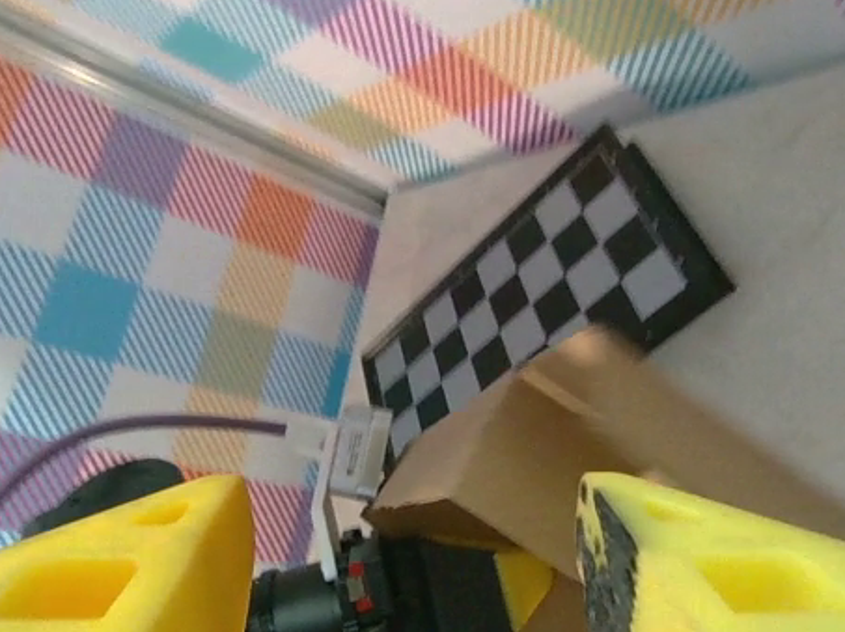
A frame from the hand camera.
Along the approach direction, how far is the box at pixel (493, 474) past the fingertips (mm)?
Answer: 64 mm
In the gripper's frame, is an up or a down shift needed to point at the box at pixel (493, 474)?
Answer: down
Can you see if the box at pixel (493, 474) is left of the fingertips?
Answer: no
